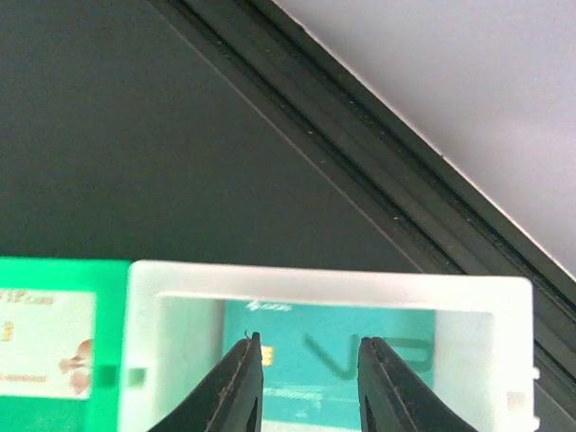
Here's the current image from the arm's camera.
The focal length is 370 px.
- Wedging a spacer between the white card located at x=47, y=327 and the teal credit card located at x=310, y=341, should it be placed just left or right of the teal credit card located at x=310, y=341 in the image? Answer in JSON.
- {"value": "left"}
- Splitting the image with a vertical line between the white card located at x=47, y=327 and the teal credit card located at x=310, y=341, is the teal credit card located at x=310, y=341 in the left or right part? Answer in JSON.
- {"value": "right"}
